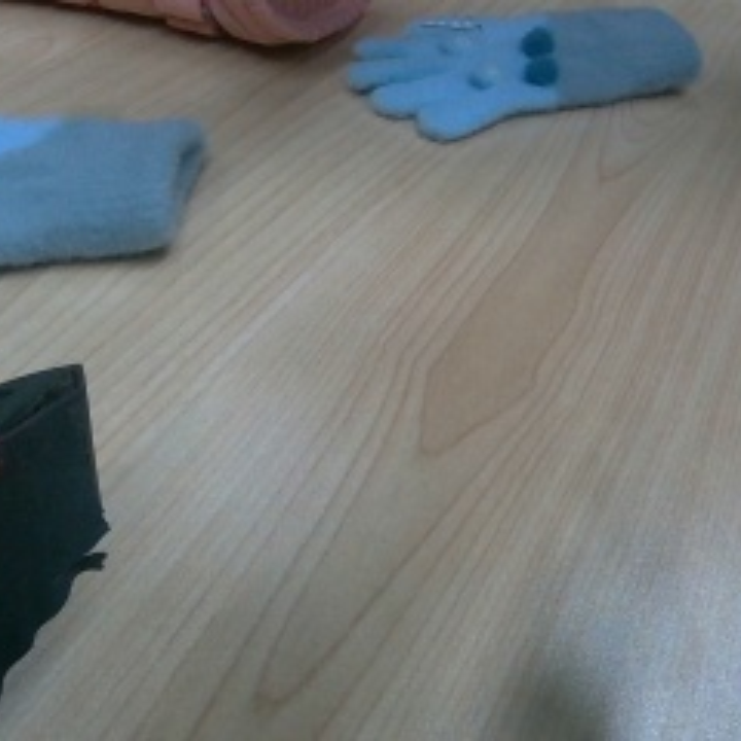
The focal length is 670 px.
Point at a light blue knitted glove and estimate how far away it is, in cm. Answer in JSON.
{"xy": [473, 69], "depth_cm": 25.0}
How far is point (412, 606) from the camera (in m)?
0.12
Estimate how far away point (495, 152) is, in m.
0.23
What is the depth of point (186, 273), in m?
0.18
